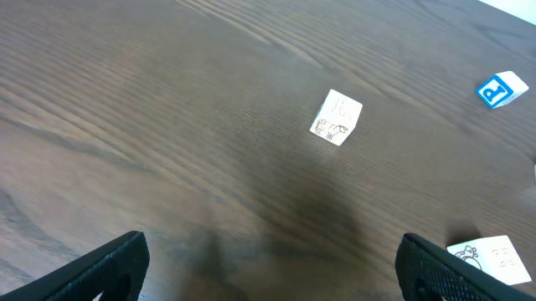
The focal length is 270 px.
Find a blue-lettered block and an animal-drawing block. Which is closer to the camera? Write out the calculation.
Blue-lettered block: at (502, 89), depth ≈ 30.2 cm
Animal-drawing block: at (337, 118), depth ≈ 21.7 cm
Comparison: 21.7 < 30.2
Closer to the camera: animal-drawing block
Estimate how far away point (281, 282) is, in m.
0.175
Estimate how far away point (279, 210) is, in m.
0.199
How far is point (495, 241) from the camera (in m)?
0.191
